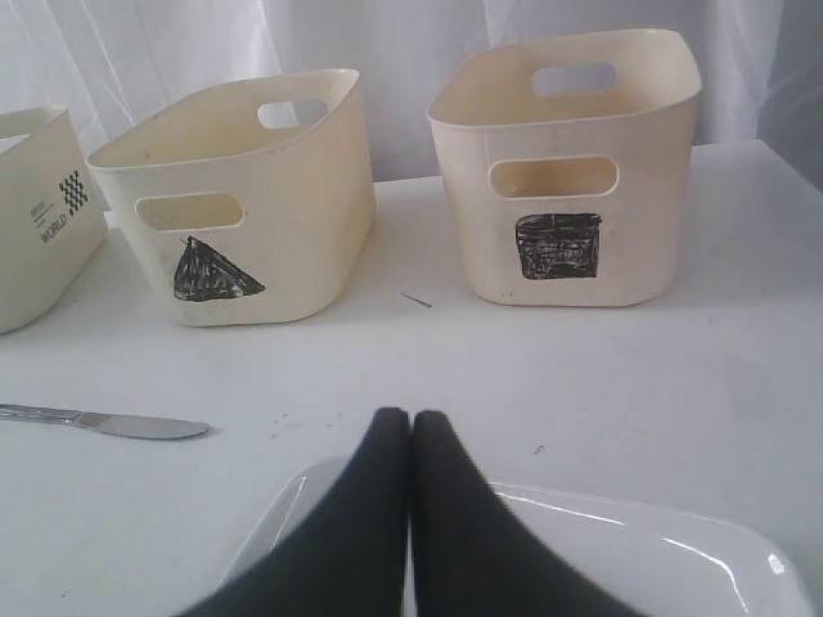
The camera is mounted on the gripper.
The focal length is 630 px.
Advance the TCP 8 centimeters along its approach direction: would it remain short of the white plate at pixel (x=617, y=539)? Yes
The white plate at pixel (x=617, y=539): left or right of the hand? right
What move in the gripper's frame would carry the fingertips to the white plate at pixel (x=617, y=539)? Right 10.8 centimeters, down 16.2 centimeters and forward 15.8 centimeters
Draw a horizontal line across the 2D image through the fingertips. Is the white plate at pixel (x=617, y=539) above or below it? Below
